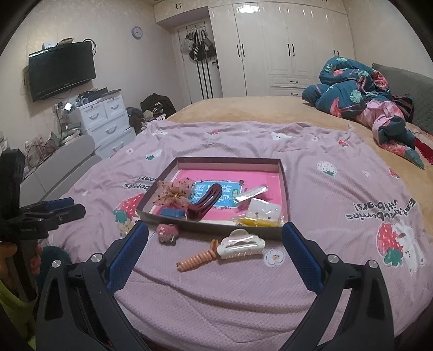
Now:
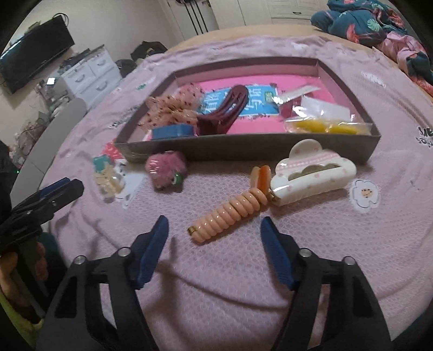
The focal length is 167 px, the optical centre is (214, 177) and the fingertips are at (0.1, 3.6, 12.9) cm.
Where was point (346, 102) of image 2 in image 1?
[284, 199]
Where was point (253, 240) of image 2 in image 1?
[207, 273]
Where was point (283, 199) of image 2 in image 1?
[222, 256]
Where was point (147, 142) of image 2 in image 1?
[158, 216]
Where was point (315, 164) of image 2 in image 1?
[242, 241]
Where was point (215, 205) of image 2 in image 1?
[191, 254]
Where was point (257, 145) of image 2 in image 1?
[215, 229]
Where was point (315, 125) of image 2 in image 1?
[247, 221]
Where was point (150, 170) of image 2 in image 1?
[159, 232]
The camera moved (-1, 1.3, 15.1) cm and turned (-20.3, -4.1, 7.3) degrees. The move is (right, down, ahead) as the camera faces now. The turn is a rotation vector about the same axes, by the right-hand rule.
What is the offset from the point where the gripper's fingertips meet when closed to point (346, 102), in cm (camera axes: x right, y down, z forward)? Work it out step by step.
Match in image 1: (284, 199)
Lens distortion: too large to triangulate
Estimated depth ≈ 14.9 cm
Right of the camera ≈ 17.3 cm
Down from the camera ≈ -9.9 cm
From the fingertips = (right, down, depth) - fingertips = (17.3, -9.9, 14.9) - (0.1, 3.6, 12.9) = (17.2, -13.5, 2.0) cm
Would the fingertips close on that exact spot? no
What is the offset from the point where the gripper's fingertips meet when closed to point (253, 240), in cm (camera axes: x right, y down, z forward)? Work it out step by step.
Match in image 1: (207, 273)
Lens distortion: too large to triangulate
Estimated depth ≈ 11.5 cm
Right of the camera ≈ 2.9 cm
Down from the camera ≈ 4.7 cm
From the fingertips = (right, down, depth) - fingertips = (2.9, 4.7, 11.5) - (0.1, 3.6, 12.9) = (2.8, 1.1, -1.4) cm
Would the fingertips close on that exact spot? maybe
